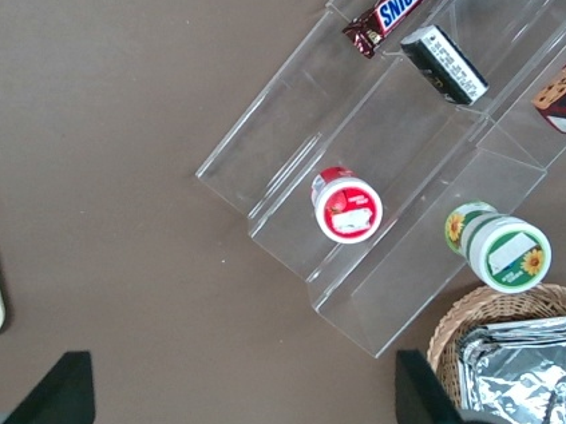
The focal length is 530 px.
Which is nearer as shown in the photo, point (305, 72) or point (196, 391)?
point (305, 72)

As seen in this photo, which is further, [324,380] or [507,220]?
[324,380]

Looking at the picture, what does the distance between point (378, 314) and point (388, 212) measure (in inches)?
4.47

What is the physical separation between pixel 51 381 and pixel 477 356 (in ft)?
1.82

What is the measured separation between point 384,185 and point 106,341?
0.38 m

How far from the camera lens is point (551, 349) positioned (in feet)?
1.97

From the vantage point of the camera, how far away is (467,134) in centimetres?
51.3

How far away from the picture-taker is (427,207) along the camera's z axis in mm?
513

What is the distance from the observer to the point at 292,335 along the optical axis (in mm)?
648

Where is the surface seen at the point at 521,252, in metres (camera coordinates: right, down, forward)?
(0.169, 0.028, 0.381)

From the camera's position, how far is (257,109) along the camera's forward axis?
576 millimetres

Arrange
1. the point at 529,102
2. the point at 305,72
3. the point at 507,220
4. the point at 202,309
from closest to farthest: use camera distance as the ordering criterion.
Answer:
the point at 507,220
the point at 529,102
the point at 305,72
the point at 202,309

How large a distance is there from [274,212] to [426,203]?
0.545 ft

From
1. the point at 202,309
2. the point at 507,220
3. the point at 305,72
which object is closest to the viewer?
the point at 507,220

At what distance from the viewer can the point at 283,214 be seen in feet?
1.95

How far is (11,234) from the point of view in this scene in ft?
1.99

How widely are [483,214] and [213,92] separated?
0.31 meters

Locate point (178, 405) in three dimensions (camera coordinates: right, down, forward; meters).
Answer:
(-0.126, 0.234, 0.664)

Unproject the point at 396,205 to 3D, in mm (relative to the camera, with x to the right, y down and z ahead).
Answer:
(126, -8, 591)

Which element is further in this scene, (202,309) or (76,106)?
(202,309)

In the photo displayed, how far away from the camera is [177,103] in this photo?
0.57 metres

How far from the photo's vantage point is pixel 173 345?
64.5 cm

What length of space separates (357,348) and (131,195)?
1.055 ft
